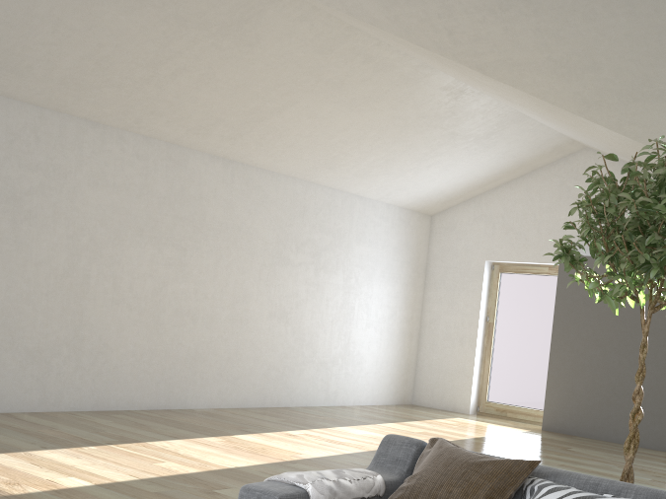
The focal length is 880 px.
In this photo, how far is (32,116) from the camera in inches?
319

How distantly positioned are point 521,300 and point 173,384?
504cm

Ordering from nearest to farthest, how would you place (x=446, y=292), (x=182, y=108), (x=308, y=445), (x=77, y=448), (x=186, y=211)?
(x=77, y=448) → (x=308, y=445) → (x=182, y=108) → (x=186, y=211) → (x=446, y=292)

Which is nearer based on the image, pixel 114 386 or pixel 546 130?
pixel 114 386

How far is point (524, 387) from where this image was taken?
11.7 m

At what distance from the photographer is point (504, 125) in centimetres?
1026

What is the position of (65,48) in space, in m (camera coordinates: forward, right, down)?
(7.39, -2.16, -1.61)

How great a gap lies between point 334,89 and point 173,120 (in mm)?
1617

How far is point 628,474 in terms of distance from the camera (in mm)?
3435

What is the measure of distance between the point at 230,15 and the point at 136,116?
1780 millimetres

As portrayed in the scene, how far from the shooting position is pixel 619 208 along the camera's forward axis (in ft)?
10.7

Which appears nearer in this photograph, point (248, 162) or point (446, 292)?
point (248, 162)

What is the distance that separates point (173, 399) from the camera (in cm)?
934

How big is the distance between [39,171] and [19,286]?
1.06m

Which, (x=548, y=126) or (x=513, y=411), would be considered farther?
(x=513, y=411)

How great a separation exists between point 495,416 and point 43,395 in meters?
6.23

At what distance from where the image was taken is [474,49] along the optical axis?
21.9 ft

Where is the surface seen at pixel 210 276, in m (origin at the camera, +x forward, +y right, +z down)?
(9.69, -1.34, 0.30)

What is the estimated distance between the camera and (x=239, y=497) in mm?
3100

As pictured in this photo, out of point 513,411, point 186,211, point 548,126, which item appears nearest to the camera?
point 186,211

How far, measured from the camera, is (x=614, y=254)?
3.34m

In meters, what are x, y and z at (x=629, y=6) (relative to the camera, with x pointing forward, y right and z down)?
(5.67, 1.90, -1.56)

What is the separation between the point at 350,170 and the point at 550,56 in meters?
4.53
